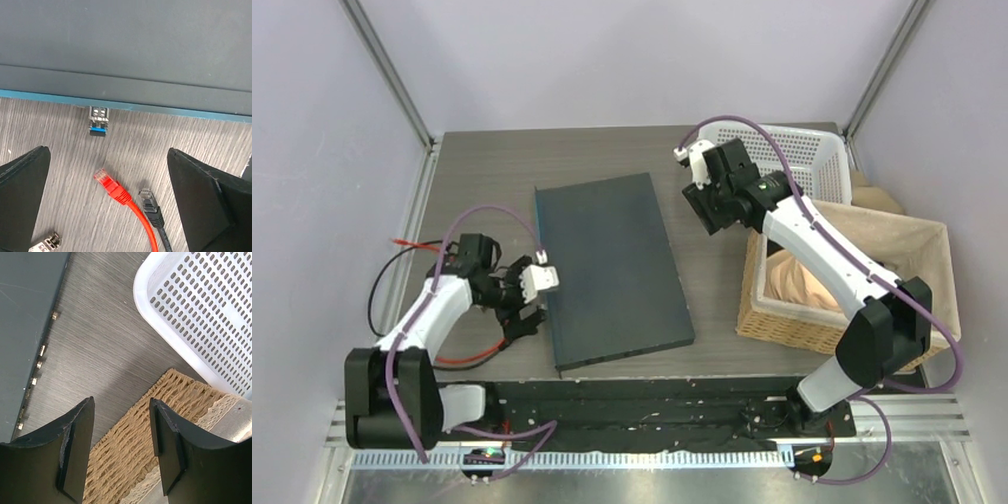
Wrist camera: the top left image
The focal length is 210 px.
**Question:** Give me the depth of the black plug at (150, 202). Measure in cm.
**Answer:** Maybe 18.7 centimetres.

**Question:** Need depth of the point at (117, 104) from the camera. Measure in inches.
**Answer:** Depth: 5.4 inches.

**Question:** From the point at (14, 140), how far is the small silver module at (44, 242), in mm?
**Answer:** About 109 millimetres.

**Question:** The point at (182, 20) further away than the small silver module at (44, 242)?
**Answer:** No

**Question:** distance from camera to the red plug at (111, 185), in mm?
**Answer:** 177 millimetres.

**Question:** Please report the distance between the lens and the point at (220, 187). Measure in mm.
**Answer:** Depth: 83 millimetres.

